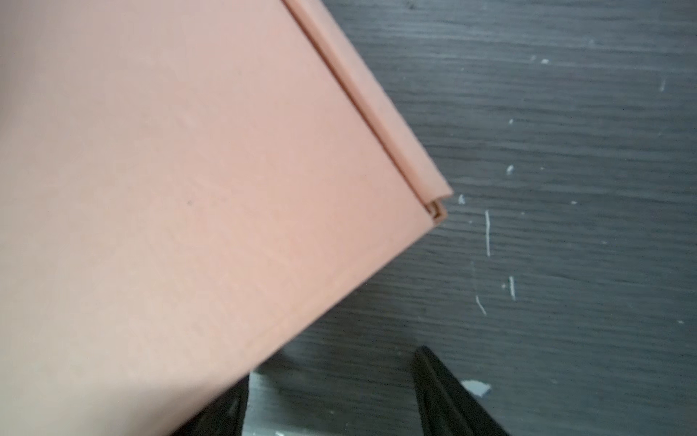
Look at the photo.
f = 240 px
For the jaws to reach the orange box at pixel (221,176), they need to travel 0.026 m left, 0.070 m up and 0.003 m back.
